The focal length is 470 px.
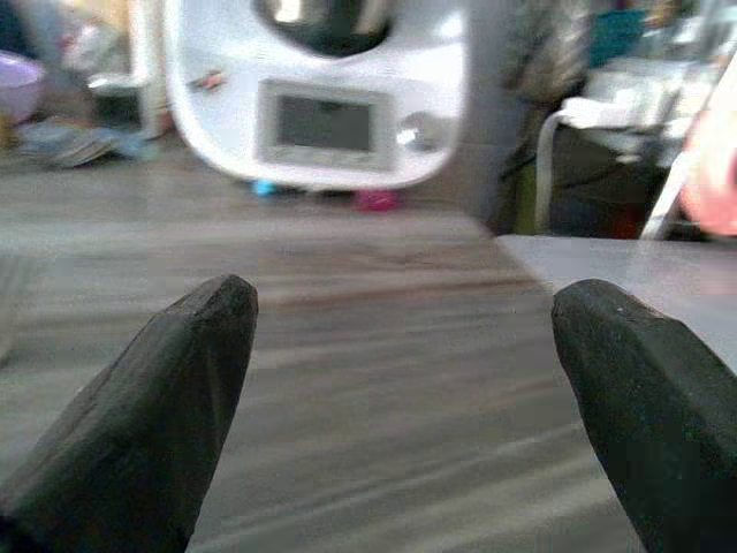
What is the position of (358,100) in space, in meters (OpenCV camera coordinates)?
(-0.009, -0.156, 0.426)

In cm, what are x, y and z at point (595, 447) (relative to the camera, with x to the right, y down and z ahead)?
(4.2, 3.2, 8.4)

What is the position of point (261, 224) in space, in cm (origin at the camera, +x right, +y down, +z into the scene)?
(-8.2, -3.6, 35.9)

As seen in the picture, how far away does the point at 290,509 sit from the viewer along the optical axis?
14.5cm

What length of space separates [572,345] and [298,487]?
10.4 cm

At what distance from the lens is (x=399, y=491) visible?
0.156 meters

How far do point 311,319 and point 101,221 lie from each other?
0.187 m

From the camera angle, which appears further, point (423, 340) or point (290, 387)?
point (423, 340)

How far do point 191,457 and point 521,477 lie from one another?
0.445 feet

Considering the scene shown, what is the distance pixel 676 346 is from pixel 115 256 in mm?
291

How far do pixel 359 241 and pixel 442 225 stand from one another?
95mm

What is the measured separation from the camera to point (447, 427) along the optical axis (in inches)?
7.31

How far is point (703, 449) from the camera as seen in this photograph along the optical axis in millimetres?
58

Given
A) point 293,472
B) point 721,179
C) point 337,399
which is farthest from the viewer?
point 721,179

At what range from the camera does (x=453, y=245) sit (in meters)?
0.367

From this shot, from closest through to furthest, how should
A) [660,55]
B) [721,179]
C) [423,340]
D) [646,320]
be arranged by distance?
[646,320]
[423,340]
[721,179]
[660,55]

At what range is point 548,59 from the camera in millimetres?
575

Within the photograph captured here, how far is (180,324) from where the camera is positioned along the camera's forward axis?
0.073 m

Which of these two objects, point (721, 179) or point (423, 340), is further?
point (721, 179)

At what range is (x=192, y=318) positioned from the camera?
7.5 cm

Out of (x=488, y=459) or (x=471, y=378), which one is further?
(x=471, y=378)

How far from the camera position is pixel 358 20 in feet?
1.408

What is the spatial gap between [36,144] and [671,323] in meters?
0.529
